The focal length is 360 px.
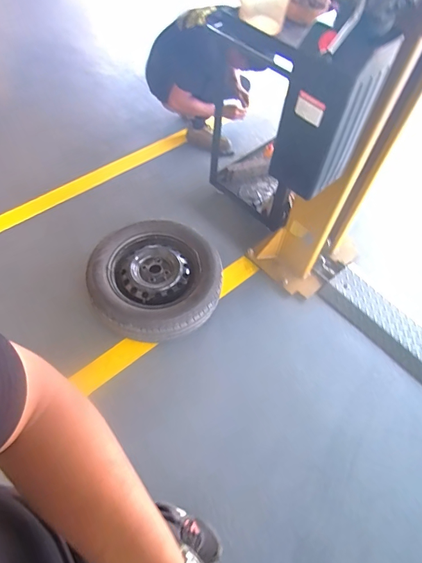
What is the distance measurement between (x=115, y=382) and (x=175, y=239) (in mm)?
642

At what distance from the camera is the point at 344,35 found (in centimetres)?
73.3

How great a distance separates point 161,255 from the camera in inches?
61.87

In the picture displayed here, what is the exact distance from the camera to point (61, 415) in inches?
13.23

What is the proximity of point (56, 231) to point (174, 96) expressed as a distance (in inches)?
36.94

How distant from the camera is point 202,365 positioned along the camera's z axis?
59.74 inches

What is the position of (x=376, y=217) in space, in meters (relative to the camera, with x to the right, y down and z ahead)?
(0.932, -0.360, 2.056)

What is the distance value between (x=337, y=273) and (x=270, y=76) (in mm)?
1282

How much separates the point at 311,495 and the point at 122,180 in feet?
5.59

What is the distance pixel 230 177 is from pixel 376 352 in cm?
108.6

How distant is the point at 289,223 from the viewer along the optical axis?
1583mm

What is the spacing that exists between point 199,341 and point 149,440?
42.8cm

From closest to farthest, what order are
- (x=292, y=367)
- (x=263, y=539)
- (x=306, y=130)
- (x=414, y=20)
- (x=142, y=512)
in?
(x=142, y=512)
(x=414, y=20)
(x=306, y=130)
(x=263, y=539)
(x=292, y=367)

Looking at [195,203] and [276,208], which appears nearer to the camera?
[276,208]

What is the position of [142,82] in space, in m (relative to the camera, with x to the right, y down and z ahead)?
(-0.448, -1.294, 2.365)

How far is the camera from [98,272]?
1.47m

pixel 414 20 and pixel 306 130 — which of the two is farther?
pixel 306 130

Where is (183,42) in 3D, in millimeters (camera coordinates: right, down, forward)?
(-129, -1135, 1730)

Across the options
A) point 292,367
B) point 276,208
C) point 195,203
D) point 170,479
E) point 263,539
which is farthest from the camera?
point 195,203

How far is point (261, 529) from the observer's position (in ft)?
3.92

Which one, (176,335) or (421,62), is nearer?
(421,62)

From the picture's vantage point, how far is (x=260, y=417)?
1.41m

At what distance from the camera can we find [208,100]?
177.6 cm
